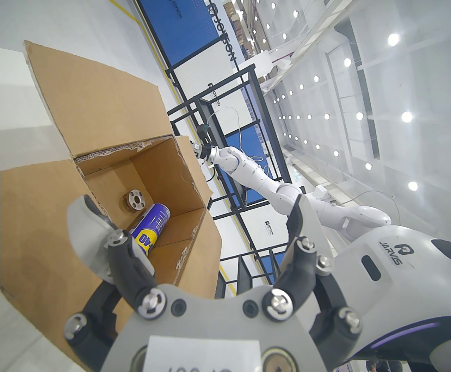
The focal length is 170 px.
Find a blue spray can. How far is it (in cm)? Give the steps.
Location: (150, 228)
Opposite edges: (140, 221), (160, 233)
Size in pixels = sqrt((160 - 140)^2 + (233 - 221)^2) = 23 px
Physical size: about 5.4 cm
Distance from the camera = focal length * physical size / size in pixels = 170 * 5.4 / 23 = 39.9 cm
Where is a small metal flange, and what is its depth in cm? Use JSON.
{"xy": [134, 199], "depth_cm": 43.7}
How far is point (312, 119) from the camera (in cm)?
531.9
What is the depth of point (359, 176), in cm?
458.9
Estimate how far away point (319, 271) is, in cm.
7.7
